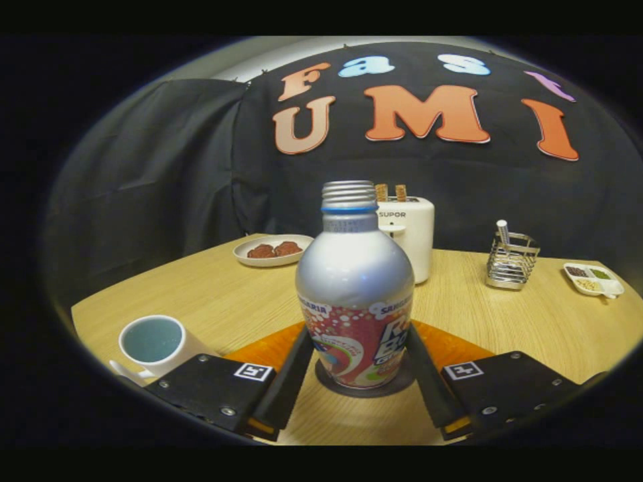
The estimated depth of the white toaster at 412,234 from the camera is 31.0 cm.
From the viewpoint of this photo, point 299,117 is 69.3 cm away.
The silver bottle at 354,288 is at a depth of 9.4 cm.
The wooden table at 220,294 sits 38.3 cm from the camera.
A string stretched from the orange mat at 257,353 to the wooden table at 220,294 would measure 33.0 cm.
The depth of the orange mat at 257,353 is 10.0 cm.
